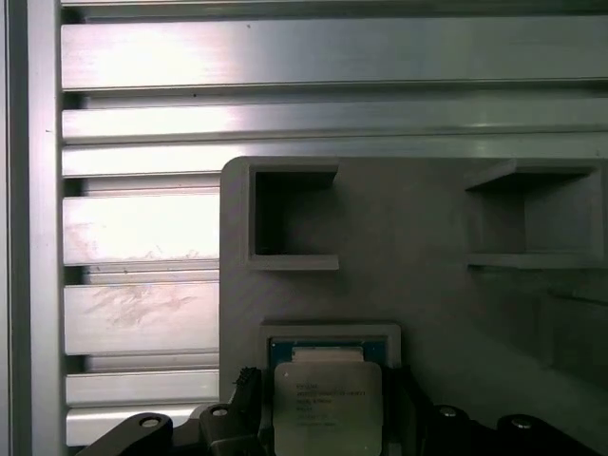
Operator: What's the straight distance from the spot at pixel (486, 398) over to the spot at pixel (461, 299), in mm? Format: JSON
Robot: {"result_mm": 45}
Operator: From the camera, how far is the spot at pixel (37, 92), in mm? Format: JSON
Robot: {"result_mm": 171}
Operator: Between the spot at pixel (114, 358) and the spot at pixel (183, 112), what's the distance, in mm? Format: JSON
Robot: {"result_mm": 117}
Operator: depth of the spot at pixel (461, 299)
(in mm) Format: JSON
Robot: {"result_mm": 166}
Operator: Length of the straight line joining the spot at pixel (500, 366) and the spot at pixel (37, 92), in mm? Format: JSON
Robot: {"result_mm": 244}
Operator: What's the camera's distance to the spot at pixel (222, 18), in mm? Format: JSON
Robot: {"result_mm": 175}
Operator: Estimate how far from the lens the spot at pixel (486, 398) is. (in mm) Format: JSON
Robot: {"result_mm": 165}
